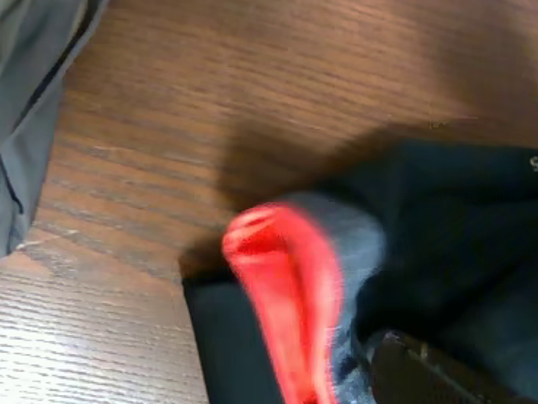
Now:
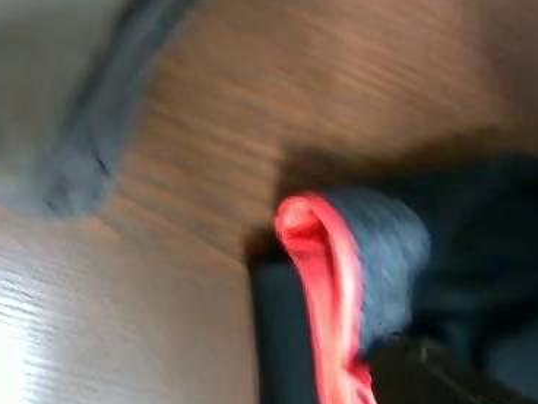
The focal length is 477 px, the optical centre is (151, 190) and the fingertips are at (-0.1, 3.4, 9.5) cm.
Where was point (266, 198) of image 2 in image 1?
[196, 218]
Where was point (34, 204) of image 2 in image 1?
out of view
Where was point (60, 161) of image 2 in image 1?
out of view
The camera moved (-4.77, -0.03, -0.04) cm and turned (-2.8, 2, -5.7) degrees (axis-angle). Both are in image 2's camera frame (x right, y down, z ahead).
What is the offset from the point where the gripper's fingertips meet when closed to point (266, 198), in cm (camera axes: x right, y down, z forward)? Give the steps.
Same point in image 1: (196, 218)
Lens distortion: small
Corrected for the turn = (196, 218) rotated by (2.8, -2, 5.7) degrees = (177, 198)
Shift in x = 177 − 266 = -89 px
Pixels from centre = 177 − 151 = 26 px
Depth = (focal length × move right − pixels from centre × move ahead) ÷ shift = (477 × (-4.77) − 26 × (-0.04)) ÷ (-89) = (-2275.29 − (-1.04)) ÷ (-89) = -2274.25 ÷ (-89) = 25.6 cm
Right of the camera = (x − centre x) × depth ÷ focal length = (266 − 151) × 25.6 ÷ 477 = 6.2 cm
Down from the camera = (y − centre y) × depth ÷ focal length = (198 − 190) × 25.6 ÷ 477 = 0.4 cm
Offset = (right, down, depth) − fingertips = (6.2, 0.4, 25.6) − (-0.1, 3.4, 9.5) = (6.3, -3.0, 16.1) cm
Is that point where the fingertips would close? no
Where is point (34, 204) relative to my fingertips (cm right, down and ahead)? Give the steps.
Same point in image 1: out of view, so can't triangulate
Depth ≈ 20.0 cm
Right of the camera = (x − centre x) × depth ÷ focal length = (34 − 151) × 20.0 ÷ 477 = -4.9 cm
Down from the camera = (y − centre y) × depth ÷ focal length = (204 − 190) × 20.0 ÷ 477 = 0.6 cm
Offset = (right, down, depth) − fingertips = (-4.9, 0.6, 20.0) − (-0.1, 3.4, 9.5) = (-4.8, -2.8, 10.5) cm
Is that point where the fingertips would close? no
